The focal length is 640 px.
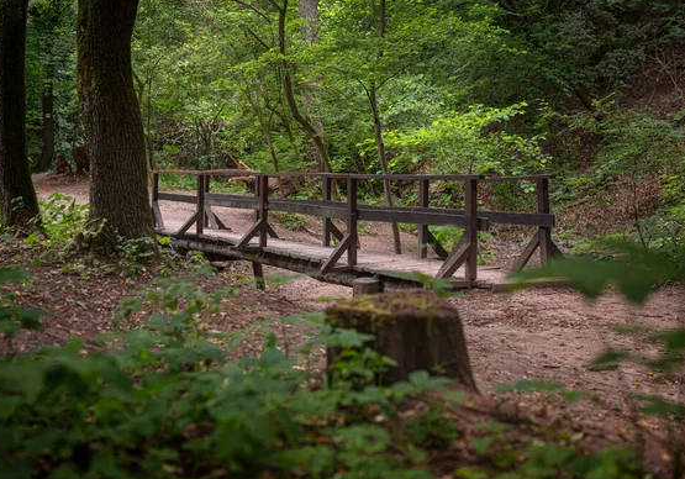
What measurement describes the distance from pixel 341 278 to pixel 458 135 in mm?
6411

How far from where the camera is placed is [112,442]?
2585mm

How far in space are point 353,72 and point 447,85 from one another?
5.01m

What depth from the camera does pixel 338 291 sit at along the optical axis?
1251cm

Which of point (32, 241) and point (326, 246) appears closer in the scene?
point (32, 241)

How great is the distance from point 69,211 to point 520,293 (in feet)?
20.4

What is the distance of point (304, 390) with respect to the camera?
293 cm

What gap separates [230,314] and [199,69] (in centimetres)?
1250

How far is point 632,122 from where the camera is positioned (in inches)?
449

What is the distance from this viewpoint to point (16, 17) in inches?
375

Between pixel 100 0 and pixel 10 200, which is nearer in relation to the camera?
pixel 100 0

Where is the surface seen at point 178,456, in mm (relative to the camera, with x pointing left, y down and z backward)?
(644, 849, -2521)

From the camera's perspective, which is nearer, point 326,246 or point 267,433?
point 267,433

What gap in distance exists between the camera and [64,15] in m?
21.2

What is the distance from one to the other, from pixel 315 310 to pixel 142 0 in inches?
458

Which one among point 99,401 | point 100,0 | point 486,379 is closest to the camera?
point 99,401

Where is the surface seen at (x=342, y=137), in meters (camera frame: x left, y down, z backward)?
(0.00, -2.86, -18.05)

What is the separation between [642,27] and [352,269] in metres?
12.5

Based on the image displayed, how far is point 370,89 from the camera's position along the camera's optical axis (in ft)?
41.6

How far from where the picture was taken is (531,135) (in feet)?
57.1

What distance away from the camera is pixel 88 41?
24.8ft

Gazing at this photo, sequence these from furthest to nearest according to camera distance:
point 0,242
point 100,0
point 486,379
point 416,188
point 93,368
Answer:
1. point 416,188
2. point 0,242
3. point 100,0
4. point 486,379
5. point 93,368

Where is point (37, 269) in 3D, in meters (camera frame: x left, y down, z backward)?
(3.45, 0.34, -7.24)
